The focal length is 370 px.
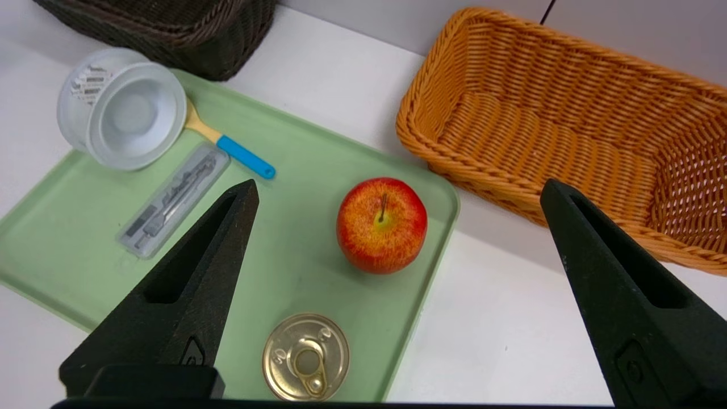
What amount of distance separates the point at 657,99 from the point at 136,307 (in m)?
0.463

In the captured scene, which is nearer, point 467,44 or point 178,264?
point 178,264

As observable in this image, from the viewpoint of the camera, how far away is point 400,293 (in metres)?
0.335

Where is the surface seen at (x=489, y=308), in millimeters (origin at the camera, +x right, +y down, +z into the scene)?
(112, 92, 333)

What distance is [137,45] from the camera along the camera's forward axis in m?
0.396

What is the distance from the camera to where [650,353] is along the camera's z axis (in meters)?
0.069

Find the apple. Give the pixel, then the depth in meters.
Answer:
(382, 225), 0.292 meters

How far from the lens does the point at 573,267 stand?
98 mm

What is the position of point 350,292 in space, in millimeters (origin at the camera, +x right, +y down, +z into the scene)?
(-14, 77, 334)

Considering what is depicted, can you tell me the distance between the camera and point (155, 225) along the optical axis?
1.130 feet

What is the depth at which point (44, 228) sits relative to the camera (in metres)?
0.348

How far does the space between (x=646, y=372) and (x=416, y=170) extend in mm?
323

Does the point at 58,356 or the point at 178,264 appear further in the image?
the point at 58,356

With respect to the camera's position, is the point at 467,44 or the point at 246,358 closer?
the point at 246,358

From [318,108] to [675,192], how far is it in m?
0.378

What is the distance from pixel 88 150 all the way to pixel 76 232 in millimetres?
86

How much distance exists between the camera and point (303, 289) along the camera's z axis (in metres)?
0.333

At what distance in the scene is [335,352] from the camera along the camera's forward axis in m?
0.279
